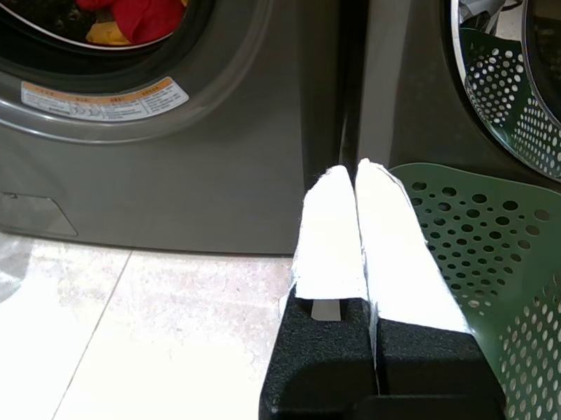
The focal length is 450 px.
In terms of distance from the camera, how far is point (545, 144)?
1.597 feet

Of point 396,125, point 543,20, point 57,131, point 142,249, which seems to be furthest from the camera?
point 142,249

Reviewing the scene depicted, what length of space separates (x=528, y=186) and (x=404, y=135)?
0.543ft

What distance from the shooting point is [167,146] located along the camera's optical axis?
2.120 feet

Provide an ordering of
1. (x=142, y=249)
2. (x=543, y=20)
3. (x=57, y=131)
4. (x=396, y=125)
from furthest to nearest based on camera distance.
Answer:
(x=142, y=249)
(x=57, y=131)
(x=396, y=125)
(x=543, y=20)

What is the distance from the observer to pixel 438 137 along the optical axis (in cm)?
53.5

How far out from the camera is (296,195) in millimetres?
701

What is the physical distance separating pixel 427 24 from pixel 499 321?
0.489 m

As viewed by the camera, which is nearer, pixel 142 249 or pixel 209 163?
pixel 209 163

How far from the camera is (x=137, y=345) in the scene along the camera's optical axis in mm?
771

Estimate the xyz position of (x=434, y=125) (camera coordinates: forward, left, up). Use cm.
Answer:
(52.2, -18.5, 10.1)

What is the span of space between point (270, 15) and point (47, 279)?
2.157ft

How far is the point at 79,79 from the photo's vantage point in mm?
621

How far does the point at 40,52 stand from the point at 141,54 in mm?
138

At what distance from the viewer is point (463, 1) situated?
15.59 inches

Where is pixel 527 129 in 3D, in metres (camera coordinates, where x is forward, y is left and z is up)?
(0.477, -0.277, 0.090)

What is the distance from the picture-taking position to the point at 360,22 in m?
0.491

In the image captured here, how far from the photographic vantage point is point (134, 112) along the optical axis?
0.643 meters

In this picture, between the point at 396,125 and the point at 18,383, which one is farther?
the point at 18,383

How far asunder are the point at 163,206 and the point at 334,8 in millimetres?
428

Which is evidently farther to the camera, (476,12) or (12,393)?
(12,393)

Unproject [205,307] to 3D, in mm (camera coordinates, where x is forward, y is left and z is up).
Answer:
(804, 129, -170)

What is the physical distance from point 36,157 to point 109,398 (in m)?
0.384
